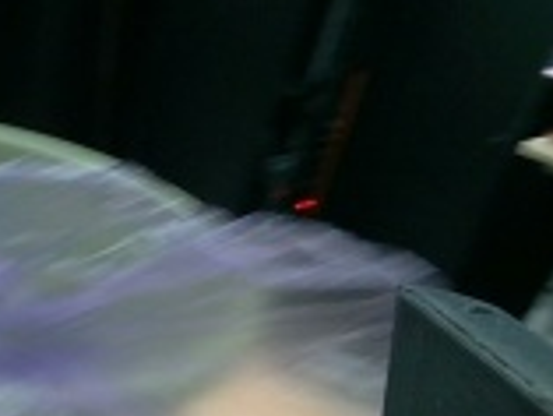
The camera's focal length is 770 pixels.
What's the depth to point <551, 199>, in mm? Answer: ~1988 mm
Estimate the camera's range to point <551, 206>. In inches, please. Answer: ~78.3 in
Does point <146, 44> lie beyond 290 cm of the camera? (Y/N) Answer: N
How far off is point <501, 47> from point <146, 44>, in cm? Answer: ~76.9 cm
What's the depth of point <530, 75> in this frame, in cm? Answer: ~176.6 cm
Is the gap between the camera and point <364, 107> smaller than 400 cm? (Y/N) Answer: Y
